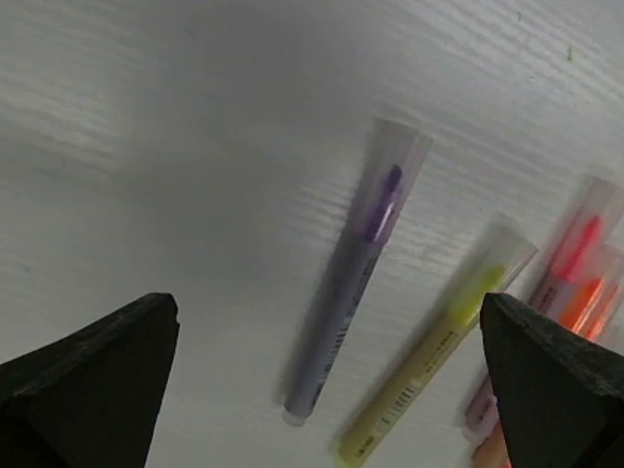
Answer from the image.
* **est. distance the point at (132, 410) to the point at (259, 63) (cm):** 10.3
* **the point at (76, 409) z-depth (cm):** 10.0
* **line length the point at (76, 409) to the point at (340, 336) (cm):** 12.6
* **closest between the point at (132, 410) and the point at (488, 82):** point at (132, 410)
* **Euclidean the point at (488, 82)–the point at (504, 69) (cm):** 0.7
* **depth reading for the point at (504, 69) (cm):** 18.2
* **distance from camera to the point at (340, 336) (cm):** 21.5
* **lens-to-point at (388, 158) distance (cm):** 19.0
